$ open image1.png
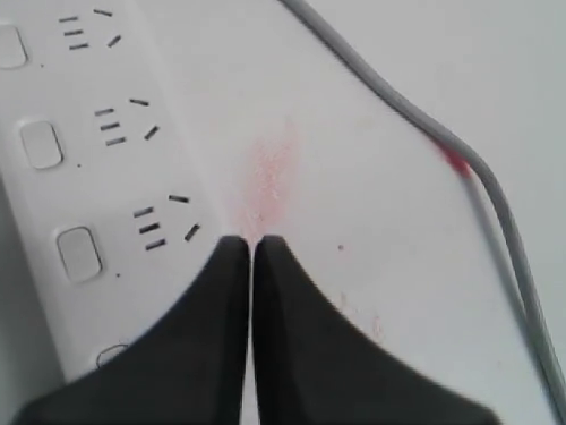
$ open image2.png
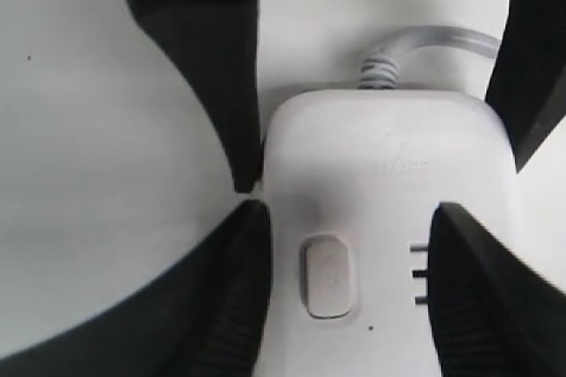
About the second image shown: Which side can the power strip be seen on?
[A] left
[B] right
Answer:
B
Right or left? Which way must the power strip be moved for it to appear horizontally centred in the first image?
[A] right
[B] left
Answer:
A
